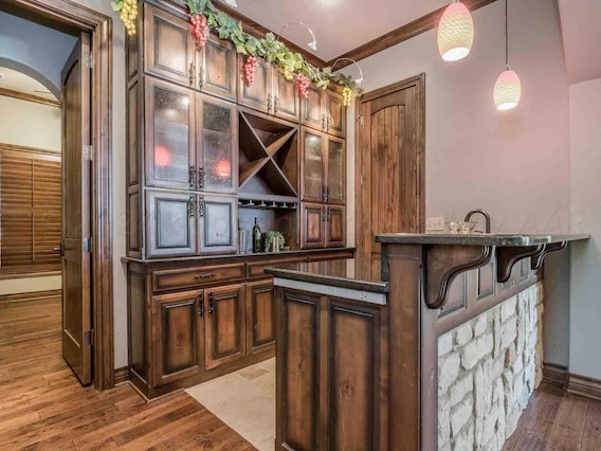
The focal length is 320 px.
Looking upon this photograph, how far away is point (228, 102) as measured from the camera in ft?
8.98

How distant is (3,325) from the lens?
3.89 m

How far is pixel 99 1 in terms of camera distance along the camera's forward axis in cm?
242

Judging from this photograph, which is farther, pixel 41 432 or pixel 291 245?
pixel 291 245

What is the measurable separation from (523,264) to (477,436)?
1098 millimetres

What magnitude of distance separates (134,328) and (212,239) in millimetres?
851

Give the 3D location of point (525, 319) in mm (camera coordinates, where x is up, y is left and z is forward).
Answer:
(-622, -1495, 2067)

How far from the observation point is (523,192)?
102 inches

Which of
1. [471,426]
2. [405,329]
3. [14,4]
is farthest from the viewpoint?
[14,4]

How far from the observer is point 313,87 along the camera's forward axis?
3.50m

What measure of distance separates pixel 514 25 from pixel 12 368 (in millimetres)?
5102

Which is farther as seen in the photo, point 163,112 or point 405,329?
point 163,112

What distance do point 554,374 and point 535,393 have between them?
12.5 inches

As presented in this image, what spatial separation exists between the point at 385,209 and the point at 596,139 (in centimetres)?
187

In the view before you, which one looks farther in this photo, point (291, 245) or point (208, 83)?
point (291, 245)

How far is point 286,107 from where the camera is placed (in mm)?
3235

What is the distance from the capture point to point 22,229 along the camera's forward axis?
5.16 metres

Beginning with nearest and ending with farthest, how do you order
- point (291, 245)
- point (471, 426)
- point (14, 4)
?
1. point (471, 426)
2. point (14, 4)
3. point (291, 245)

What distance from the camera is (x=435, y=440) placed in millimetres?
1096

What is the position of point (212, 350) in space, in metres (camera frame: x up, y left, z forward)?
(-0.97, 0.68, 2.51)

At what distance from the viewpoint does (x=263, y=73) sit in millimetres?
3020

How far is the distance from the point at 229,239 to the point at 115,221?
85 centimetres

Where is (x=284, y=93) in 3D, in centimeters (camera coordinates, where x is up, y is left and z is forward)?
(132, 16, 321)
